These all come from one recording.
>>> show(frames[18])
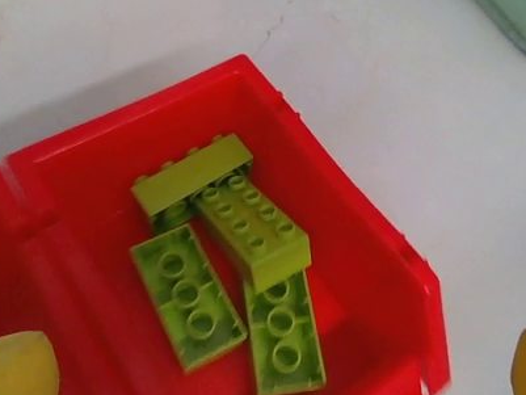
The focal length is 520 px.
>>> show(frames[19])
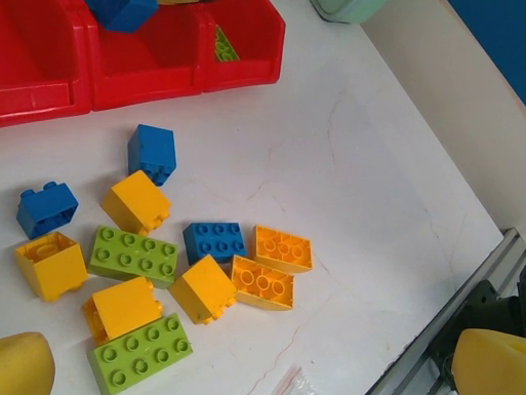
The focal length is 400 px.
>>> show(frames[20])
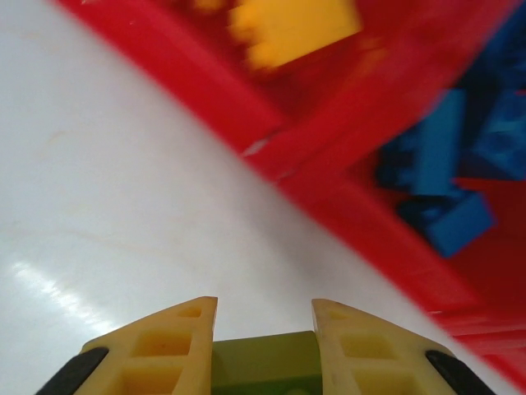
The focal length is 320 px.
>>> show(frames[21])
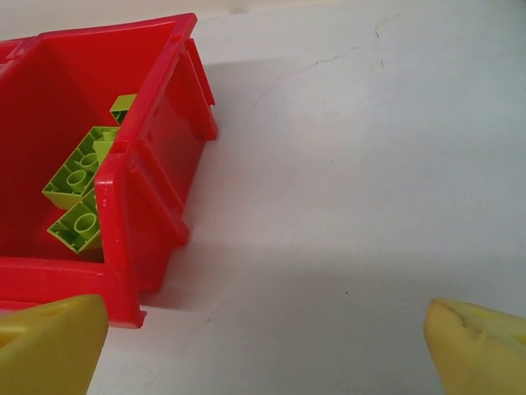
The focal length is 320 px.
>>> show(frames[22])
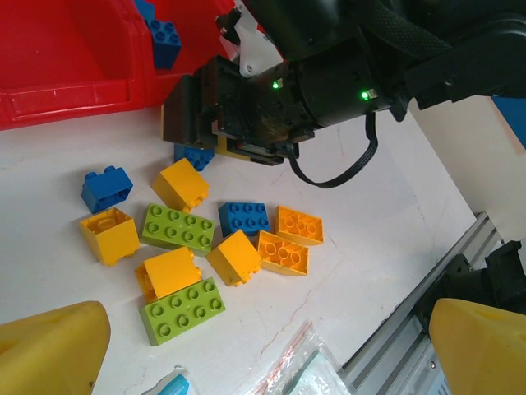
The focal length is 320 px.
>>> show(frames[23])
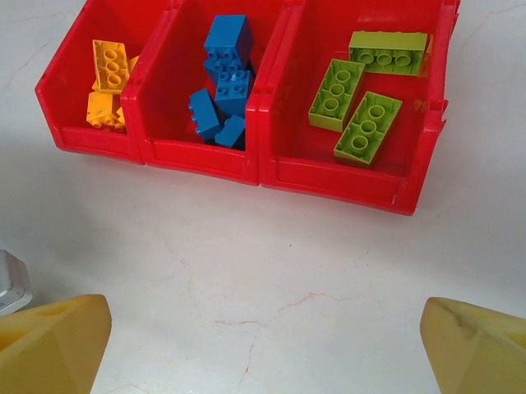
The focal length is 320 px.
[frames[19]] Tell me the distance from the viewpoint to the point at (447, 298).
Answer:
532 mm
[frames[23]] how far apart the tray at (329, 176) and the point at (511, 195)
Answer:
140 mm
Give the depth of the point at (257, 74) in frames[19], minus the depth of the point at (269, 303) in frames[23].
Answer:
198 mm
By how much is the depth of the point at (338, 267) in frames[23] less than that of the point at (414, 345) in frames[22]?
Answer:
167 mm
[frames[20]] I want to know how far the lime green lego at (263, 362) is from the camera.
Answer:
66 mm
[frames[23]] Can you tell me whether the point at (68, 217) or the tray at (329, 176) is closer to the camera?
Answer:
The tray at (329, 176)
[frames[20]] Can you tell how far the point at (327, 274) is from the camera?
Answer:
180 mm
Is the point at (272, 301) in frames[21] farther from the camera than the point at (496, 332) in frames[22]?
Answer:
Yes
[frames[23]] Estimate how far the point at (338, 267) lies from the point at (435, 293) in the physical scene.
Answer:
71 mm
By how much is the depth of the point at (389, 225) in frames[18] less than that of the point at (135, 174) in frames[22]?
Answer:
87 mm
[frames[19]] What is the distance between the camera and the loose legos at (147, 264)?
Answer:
297 mm
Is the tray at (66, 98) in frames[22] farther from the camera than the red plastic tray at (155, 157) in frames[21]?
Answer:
Yes
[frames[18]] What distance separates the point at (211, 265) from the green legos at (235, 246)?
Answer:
39 mm
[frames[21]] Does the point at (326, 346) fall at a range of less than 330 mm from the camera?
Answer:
Yes
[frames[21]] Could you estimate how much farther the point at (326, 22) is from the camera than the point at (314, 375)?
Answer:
193 mm
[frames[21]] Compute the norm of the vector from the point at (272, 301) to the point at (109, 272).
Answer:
77 mm
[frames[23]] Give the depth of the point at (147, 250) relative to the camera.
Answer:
309 mm
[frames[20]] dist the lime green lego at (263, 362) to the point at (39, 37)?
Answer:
160 mm
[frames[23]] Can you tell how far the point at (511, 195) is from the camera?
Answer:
243 mm
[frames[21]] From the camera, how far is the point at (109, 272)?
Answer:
132 mm
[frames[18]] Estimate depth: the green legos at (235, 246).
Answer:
244 mm
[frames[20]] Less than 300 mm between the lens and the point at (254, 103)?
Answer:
Yes
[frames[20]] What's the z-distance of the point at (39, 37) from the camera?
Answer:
139 mm
